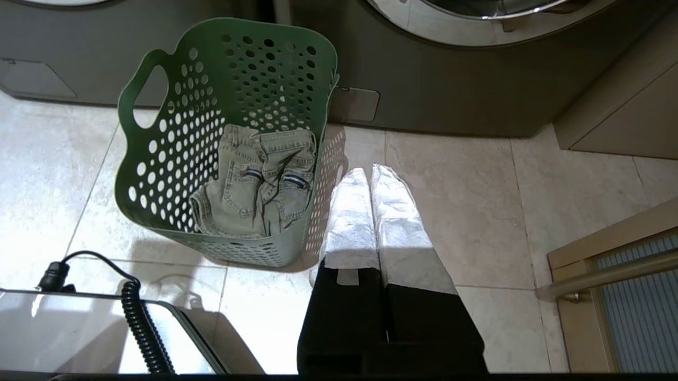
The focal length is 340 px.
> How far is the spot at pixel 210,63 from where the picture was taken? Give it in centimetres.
around 63.7 centimetres
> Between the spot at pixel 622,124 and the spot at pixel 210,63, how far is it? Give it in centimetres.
around 89.7 centimetres
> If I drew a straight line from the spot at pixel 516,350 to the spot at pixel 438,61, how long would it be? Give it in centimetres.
around 60.4 centimetres
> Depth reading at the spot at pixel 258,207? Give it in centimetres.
around 73.0 centimetres
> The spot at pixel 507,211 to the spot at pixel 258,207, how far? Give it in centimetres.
around 58.6 centimetres
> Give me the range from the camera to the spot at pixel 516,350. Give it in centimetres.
around 70.1 centimetres
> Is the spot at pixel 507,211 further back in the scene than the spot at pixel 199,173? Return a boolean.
true
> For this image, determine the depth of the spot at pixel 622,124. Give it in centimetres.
around 77.0 centimetres
